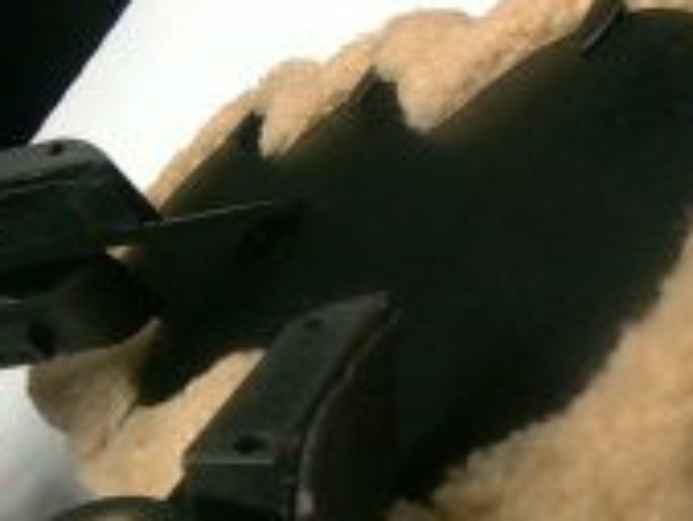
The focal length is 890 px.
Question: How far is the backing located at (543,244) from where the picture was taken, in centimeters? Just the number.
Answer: 11.7

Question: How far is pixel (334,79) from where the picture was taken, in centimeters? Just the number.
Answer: 21.1

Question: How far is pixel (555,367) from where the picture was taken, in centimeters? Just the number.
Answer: 10.3

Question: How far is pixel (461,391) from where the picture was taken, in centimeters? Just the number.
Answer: 11.4

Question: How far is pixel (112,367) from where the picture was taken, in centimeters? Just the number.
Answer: 20.9

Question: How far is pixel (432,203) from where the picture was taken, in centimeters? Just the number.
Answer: 14.7

